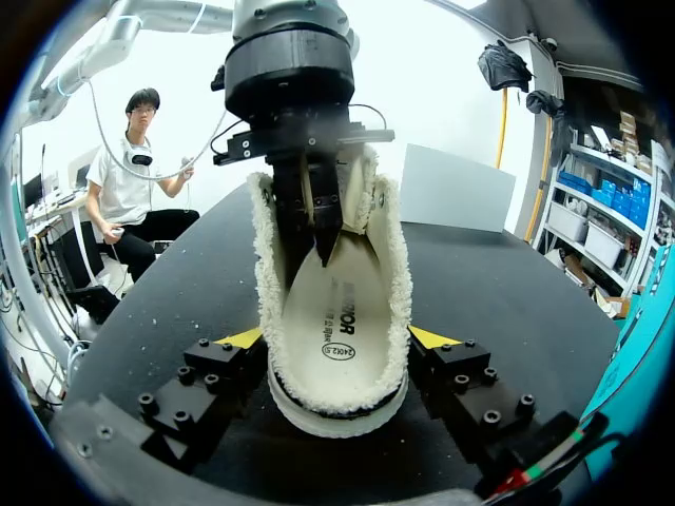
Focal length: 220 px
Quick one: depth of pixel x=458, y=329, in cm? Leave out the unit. 15.8
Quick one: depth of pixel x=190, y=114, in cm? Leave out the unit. 102.6
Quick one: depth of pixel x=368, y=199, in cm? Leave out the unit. 15.7
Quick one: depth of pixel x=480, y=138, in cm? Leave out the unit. 133.6
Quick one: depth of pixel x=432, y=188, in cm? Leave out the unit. 35.8
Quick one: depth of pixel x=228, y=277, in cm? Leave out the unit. 19.4
